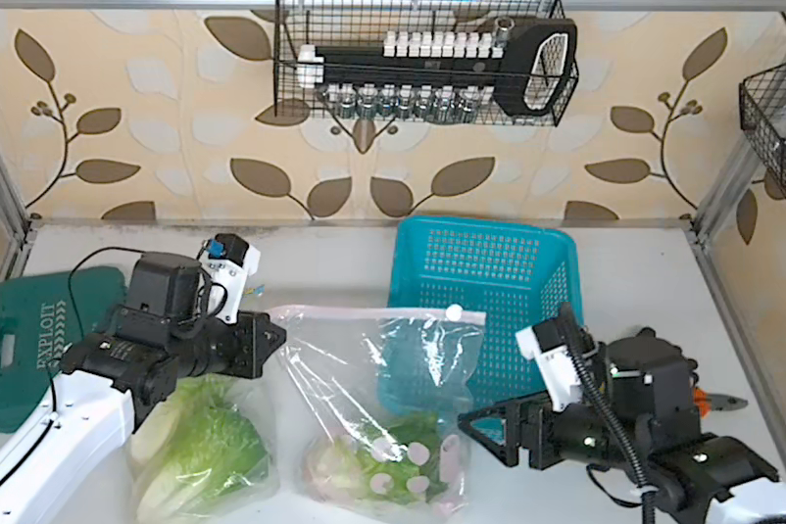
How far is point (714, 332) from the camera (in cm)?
108.0
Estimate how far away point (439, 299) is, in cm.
112.8
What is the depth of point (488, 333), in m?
0.743
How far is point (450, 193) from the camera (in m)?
1.215
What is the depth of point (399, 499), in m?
0.824
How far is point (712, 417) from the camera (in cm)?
98.7
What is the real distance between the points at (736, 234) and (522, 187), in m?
0.362
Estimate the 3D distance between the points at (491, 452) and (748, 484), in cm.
23.1
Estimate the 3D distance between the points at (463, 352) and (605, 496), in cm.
19.3
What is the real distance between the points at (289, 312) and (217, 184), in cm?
45.3
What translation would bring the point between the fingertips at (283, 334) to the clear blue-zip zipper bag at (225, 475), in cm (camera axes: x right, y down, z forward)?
-6.9, 16.8, 2.2
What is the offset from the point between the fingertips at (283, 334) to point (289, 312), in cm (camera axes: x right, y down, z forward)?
0.7, -2.5, 0.1
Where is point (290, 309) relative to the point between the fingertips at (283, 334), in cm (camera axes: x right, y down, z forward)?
0.8, -2.8, -0.1
